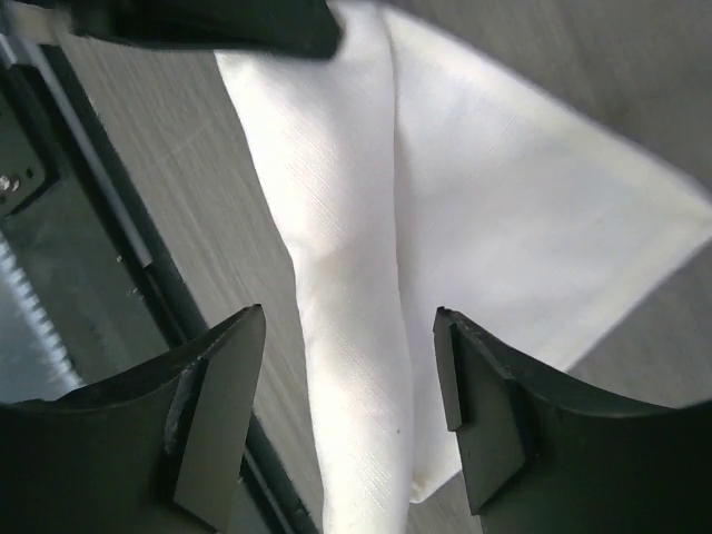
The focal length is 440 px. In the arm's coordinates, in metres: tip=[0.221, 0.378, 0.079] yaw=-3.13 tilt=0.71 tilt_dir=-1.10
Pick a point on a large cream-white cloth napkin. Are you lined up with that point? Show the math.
Large cream-white cloth napkin: at (428, 183)
Going straight down, the gripper lands at: (383, 287)
Error right in the image ≈ 0.013 m
Error up in the image ≈ 0.043 m
Image right, in the arm's axes = (cos(yaw), sin(yaw)) = (cos(-3.13), sin(-3.13)) = (-1.000, -0.012)
Image up, in the arm's axes = (-sin(yaw), cos(yaw)) = (0.012, -1.000)
Move = error right · image right + error up · image up = 0.013 · (-1.000, -0.012) + 0.043 · (0.012, -1.000) = (-0.012, -0.043) m
Goal = tip + move = (0.221, 0.378) + (-0.012, -0.043) = (0.209, 0.335) m
Length of the move = √((-0.012)² + (-0.043)²) = 0.045 m
Lined up (within 0.02 m)? 0.045 ≥ 0.02, so no
